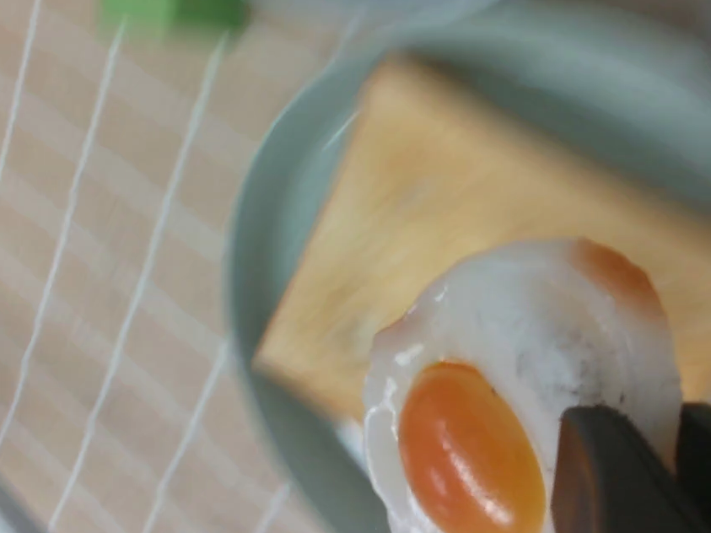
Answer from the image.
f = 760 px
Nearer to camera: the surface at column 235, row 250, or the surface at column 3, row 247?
the surface at column 235, row 250
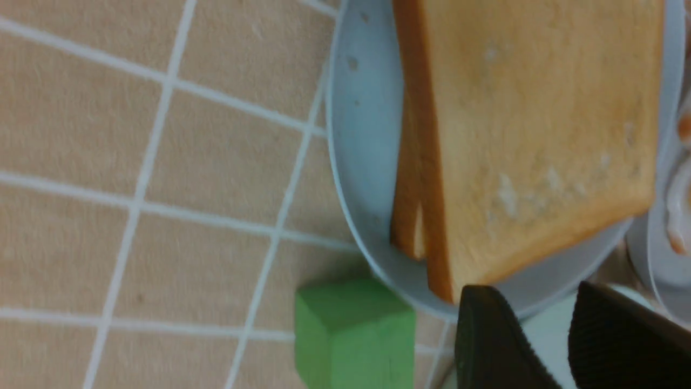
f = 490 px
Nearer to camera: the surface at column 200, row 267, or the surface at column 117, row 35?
the surface at column 117, row 35
